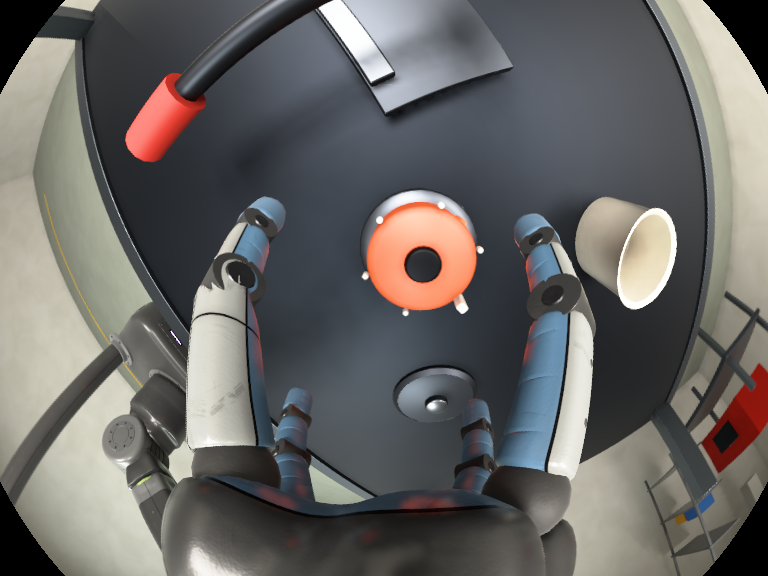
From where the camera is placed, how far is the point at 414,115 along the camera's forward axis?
0.687 feet

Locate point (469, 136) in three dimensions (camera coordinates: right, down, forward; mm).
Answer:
(84, -148, 214)

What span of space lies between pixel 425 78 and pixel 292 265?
0.790 feet

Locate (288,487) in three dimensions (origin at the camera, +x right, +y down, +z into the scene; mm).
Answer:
(-39, 82, 79)

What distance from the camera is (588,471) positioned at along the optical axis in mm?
1765

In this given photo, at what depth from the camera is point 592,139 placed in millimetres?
193

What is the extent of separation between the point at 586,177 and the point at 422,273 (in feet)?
0.758

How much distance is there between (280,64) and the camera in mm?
185

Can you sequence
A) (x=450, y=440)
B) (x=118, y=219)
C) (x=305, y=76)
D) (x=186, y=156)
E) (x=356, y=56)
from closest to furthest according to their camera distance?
(x=356, y=56)
(x=305, y=76)
(x=186, y=156)
(x=118, y=219)
(x=450, y=440)

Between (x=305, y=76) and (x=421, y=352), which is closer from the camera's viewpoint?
(x=305, y=76)

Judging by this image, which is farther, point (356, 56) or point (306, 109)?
point (306, 109)

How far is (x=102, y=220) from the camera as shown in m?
1.099

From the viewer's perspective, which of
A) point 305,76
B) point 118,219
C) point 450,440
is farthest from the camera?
point 450,440

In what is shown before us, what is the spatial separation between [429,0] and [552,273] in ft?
0.913

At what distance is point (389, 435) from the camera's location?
0.417 meters

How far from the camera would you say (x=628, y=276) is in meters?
0.225

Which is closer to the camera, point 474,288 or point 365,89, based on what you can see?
point 365,89

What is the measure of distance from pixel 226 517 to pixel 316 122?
28.1 centimetres

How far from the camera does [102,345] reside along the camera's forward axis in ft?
5.840

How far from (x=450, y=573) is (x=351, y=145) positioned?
0.273m

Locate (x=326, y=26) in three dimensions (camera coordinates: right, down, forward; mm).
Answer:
(-55, -251, 153)

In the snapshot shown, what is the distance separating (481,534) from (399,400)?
0.365m

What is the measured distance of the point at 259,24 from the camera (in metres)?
0.086
